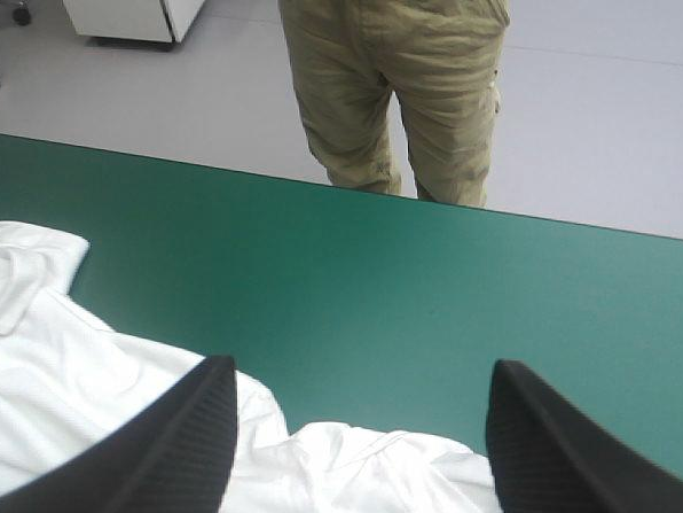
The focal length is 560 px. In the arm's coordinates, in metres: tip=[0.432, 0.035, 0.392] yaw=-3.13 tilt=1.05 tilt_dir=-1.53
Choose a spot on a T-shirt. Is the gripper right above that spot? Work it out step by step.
T-shirt: at (94, 379)
Where the gripper would land: below the picture
Offset right in the picture ≈ -0.224 m
Offset up in the picture ≈ 0.157 m
Picture right, in the arm's axes = (cos(yaw), sin(yaw)) = (cos(-3.13), sin(-3.13)) = (-1.000, -0.012)
Picture up, in the arm's axes = (-sin(yaw), cos(yaw)) = (0.012, -1.000)
Move = offset right × picture right + offset up × picture up = -0.224 × (-1.000, -0.012) + 0.157 × (0.012, -1.000) = (0.226, -0.154) m
Goal = tip + move = (0.432, 0.035) + (0.226, -0.154) = (0.658, -0.119) m
Length of the move = √(0.226² + (-0.154)²) = 0.273 m
Lined up (within 0.02 m)? 0.273 ≥ 0.02, so no
